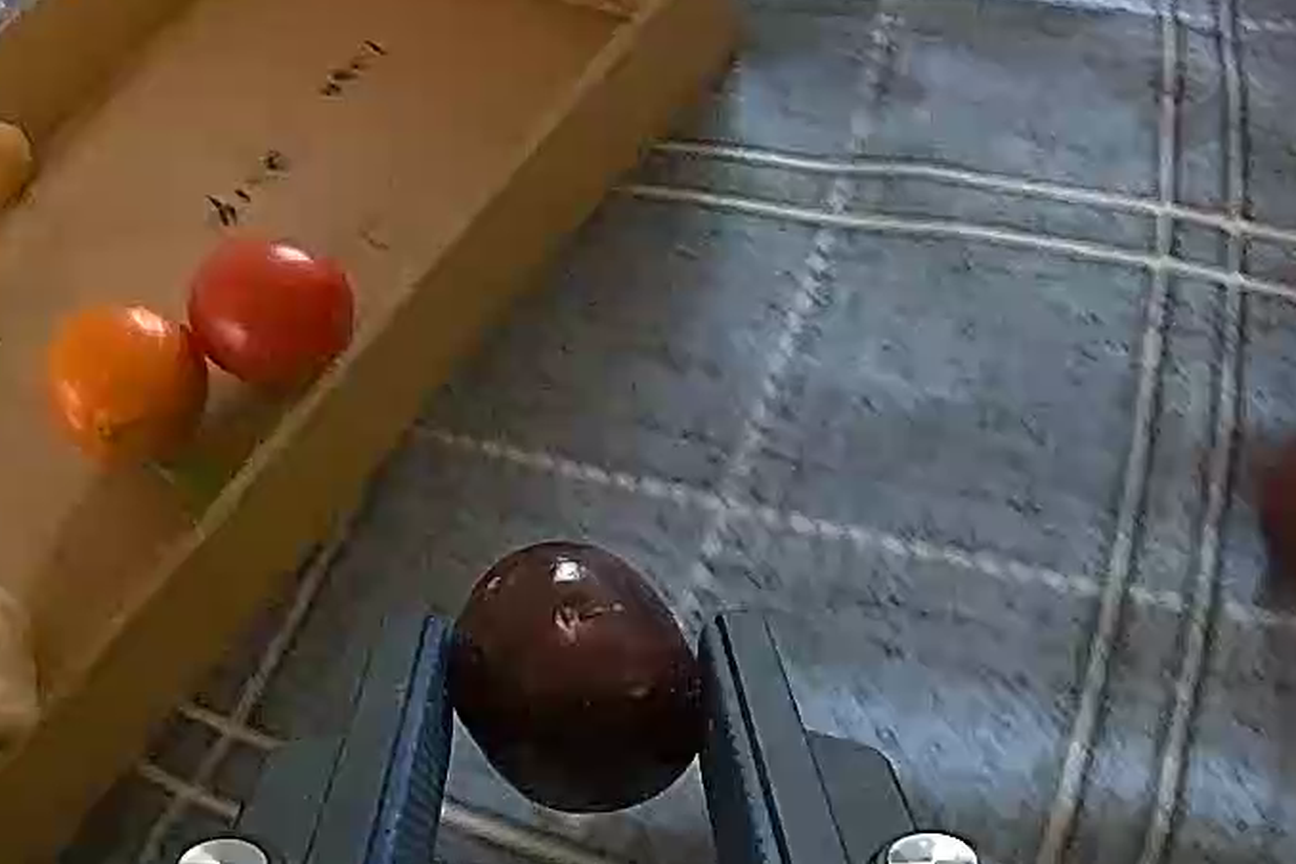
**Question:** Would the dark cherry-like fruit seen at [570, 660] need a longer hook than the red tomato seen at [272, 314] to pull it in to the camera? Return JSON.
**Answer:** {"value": "no"}

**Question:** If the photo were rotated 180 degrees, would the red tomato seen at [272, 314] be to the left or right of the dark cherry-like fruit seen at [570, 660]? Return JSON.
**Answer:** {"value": "right"}

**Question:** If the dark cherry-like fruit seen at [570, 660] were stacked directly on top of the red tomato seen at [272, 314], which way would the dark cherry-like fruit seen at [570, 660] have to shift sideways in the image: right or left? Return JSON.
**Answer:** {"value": "left"}

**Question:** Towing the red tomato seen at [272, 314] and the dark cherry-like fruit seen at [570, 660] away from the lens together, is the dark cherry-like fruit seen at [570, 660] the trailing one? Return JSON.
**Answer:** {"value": "yes"}

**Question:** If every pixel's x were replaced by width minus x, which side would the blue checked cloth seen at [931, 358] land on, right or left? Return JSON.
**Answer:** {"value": "left"}

